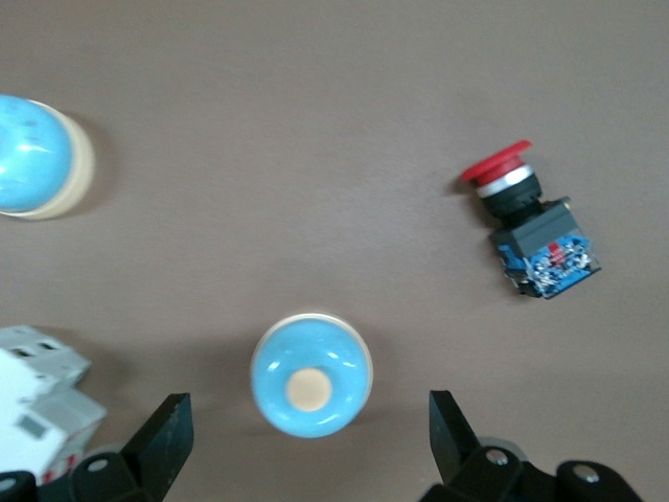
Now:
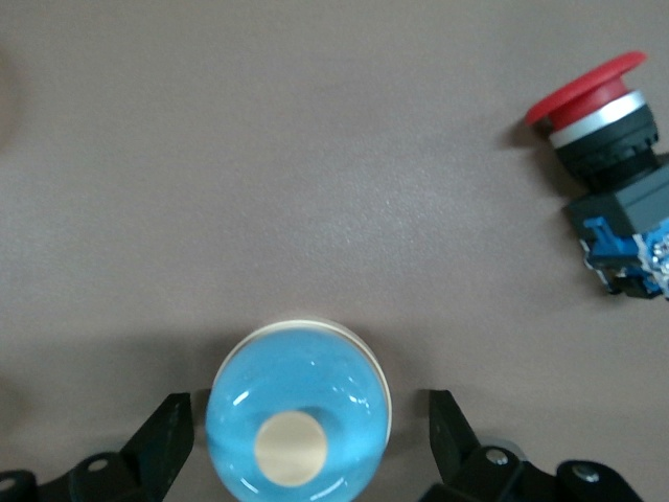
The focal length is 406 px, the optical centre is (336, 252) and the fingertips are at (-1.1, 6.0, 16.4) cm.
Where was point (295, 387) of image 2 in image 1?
[309, 354]
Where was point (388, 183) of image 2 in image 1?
[369, 219]
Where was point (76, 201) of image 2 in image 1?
[157, 234]
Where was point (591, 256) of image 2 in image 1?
[506, 269]
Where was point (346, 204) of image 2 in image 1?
[340, 234]
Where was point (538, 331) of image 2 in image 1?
[472, 319]
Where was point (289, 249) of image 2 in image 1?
[302, 265]
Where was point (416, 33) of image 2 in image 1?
[388, 114]
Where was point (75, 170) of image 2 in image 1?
[156, 213]
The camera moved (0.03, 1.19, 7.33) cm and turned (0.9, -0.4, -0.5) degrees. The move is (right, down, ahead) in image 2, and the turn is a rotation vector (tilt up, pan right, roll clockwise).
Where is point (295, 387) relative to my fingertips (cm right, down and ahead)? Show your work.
In image 1: (309, 354)
Lens distortion: small
Corrected for the turn = (309, 354) rotated by (-0.9, 0.4, 0.5) degrees = (311, 361)
Shift in y = 361 − 387 = -26 px
Pixels from centre = 361 − 252 = 109 px
Depth = (focal length × move down − pixels from centre × move ahead) ÷ shift = (406 × 1.19 − 109 × 7.33) ÷ (-26) = (483.14 − 798.97) ÷ (-26) = -315.83 ÷ (-26) = 12.1 cm
Right of the camera = (x − centre x) × depth ÷ focal length = (295 − 336) × 12.1 ÷ 406 = -1.2 cm
Down from the camera = (y − centre y) × depth ÷ focal length = (387 − 252) × 12.1 ÷ 406 = 4.0 cm
From the fingertips = (right, down, depth) − fingertips = (-1.2, 4.0, 12.1) − (-1.1, 6.0, 16.4) = (-0.1, -2.0, -4.3) cm
Between the fingers? no
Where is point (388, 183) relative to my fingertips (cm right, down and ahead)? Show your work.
In image 1: (369, 219)
Lens distortion: small
Corrected for the turn = (369, 219) rotated by (-0.9, 0.4, 0.5) degrees = (372, 226)
Shift in y = 226 − 183 = 43 px
Pixels from centre = 226 − 252 = -26 px
Depth = (focal length × move down − pixels from centre × move ahead) ÷ shift = (406 × 1.19 − (-26) × 7.33) ÷ 43 = (483.14 − (-190.58)) ÷ 43 = 673.72 ÷ 43 = 15.7 cm
Right of the camera = (x − centre x) × depth ÷ focal length = (388 − 336) × 15.7 ÷ 406 = 2.0 cm
Down from the camera = (y − centre y) × depth ÷ focal length = (183 − 252) × 15.7 ÷ 406 = -2.7 cm
From the fingertips = (right, down, depth) − fingertips = (2.0, -2.7, 15.7) − (-1.1, 6.0, 16.4) = (3.1, -8.7, -0.7) cm
Between the fingers? no
